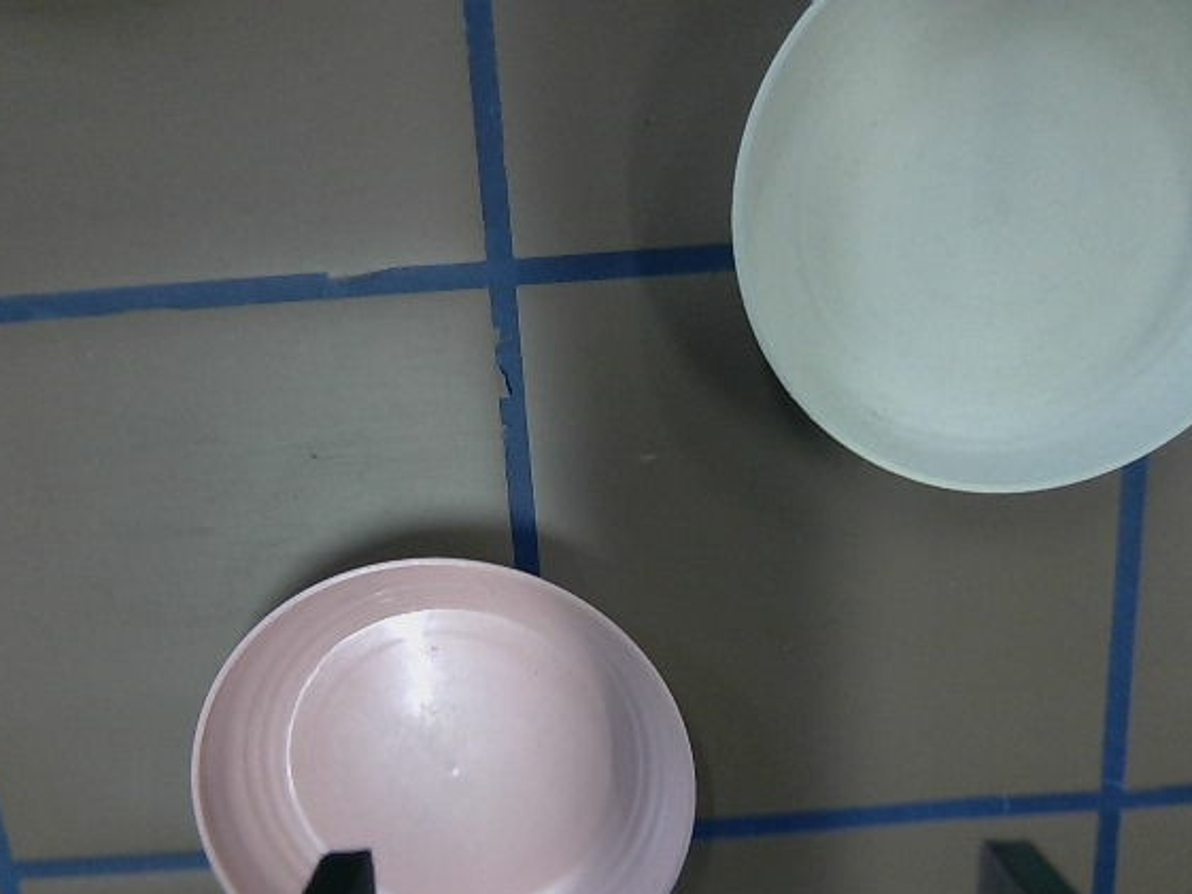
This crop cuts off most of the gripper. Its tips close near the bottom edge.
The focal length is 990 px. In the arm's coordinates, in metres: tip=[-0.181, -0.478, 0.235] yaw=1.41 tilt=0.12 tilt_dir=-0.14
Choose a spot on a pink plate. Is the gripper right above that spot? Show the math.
Pink plate: pixel (445, 716)
Spot straight below the gripper: (626, 517)
Gap right in the picture ≈ -0.078 m
Gap up in the picture ≈ -0.086 m
Picture right, in the arm's axes = (cos(yaw), sin(yaw)) = (cos(1.41), sin(1.41)) = (0.160, 0.987)
Picture up, in the arm's axes = (-sin(yaw), cos(yaw)) = (-0.987, 0.160)
Move = gap right × picture right + gap up × picture up = -0.078 × (0.160, 0.987) + (-0.086) × (-0.987, 0.160) = (0.072, -0.091) m
Goal = tip + move = (-0.181, -0.478) + (0.072, -0.091) = (-0.109, -0.569) m
Length of the move = √(0.072² + (-0.091)²) = 0.116 m
Lined up (within 0.02 m)? 0.116 ≥ 0.02, so no
